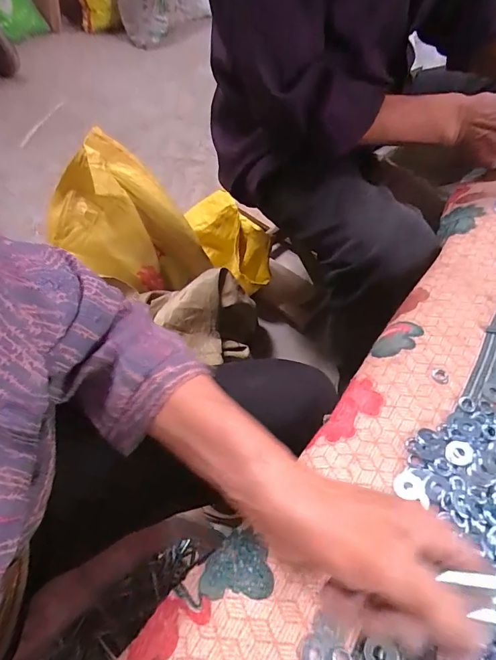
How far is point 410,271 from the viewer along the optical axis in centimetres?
44.7

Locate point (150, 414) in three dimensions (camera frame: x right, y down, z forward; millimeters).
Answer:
(-72, 62, 286)

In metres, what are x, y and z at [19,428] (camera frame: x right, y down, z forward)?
(-0.176, 0.076, 0.299)

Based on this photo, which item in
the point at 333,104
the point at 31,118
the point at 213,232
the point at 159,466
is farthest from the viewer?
the point at 31,118

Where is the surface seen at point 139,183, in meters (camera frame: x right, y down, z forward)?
(-0.200, -0.269, 0.714)

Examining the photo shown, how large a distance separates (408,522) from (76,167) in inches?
32.25

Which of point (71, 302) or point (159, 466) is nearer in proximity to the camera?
point (71, 302)

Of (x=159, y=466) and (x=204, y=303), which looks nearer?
(x=159, y=466)

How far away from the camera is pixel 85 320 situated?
28.7 cm

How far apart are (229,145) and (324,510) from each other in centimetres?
64.3

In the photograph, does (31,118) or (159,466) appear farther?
(31,118)

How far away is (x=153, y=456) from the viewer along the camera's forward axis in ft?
1.431

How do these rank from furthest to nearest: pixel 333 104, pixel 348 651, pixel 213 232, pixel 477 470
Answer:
pixel 213 232, pixel 333 104, pixel 477 470, pixel 348 651

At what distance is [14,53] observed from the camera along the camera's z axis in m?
1.647

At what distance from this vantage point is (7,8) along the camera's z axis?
1.737 m

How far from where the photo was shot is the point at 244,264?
37.79 inches

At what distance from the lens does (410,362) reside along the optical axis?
35.8 centimetres

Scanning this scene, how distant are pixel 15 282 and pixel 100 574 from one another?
36.2cm

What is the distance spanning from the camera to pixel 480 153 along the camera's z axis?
0.532m

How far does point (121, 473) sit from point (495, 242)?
1.637ft

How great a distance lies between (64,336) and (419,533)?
249 millimetres

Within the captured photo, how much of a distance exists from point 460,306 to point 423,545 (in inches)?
10.68

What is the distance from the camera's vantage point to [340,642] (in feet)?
0.806
